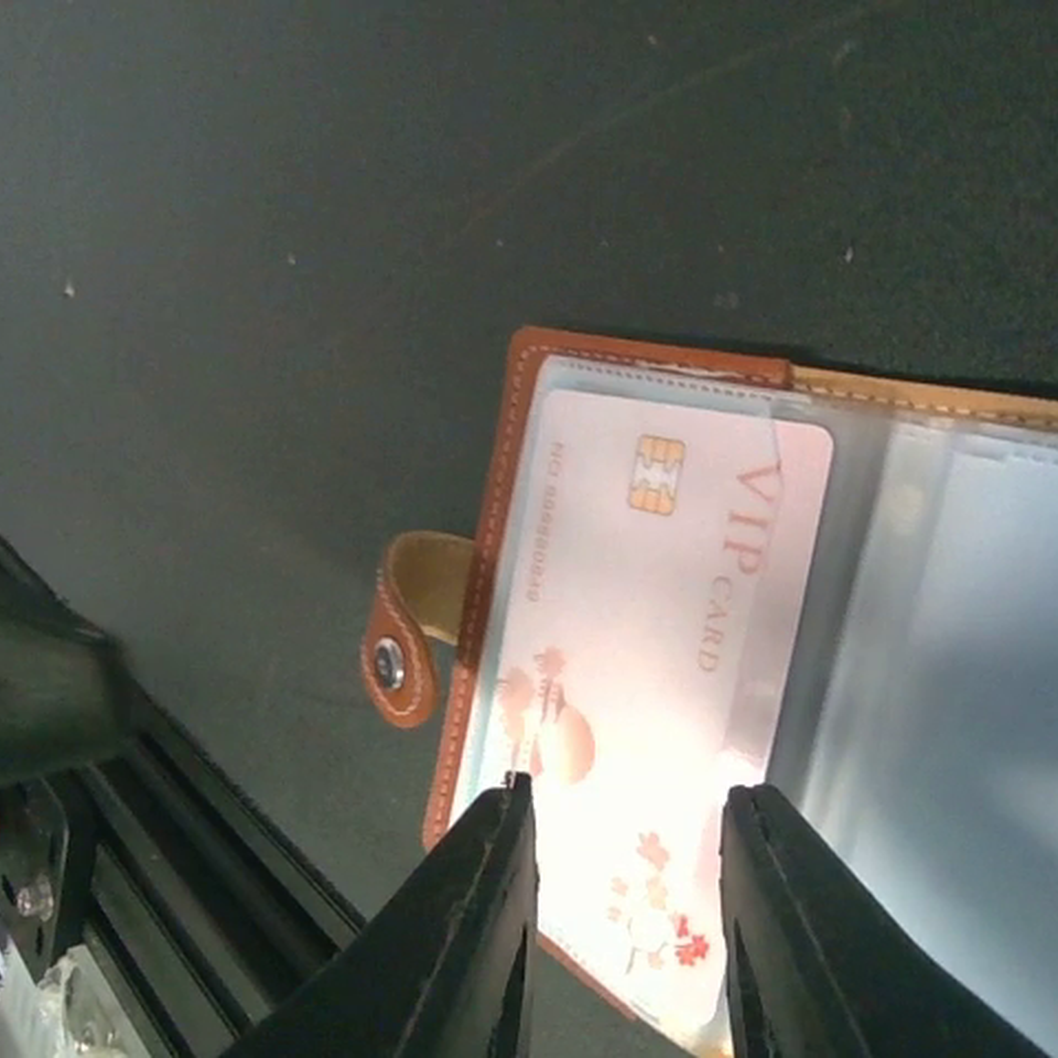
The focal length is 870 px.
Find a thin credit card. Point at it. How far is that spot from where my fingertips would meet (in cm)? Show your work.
Where the fingertips would meet: pixel (628, 832), depth ≈ 9.6 cm
Thin credit card: pixel (664, 530), depth ≈ 13.0 cm
Ahead = object depth - fingertip depth = 13.0 - 9.6 = 3.4 cm
Right of the fingertips ≈ 0.6 cm
Down from the fingertips ≈ -3.4 cm
Total distance = √(ahead² + right² + down²) = √(3.4² + 0.6² + (-3.4)²) = 4.8 cm
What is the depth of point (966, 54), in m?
0.109
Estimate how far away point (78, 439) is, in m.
0.310
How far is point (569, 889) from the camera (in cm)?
14.1
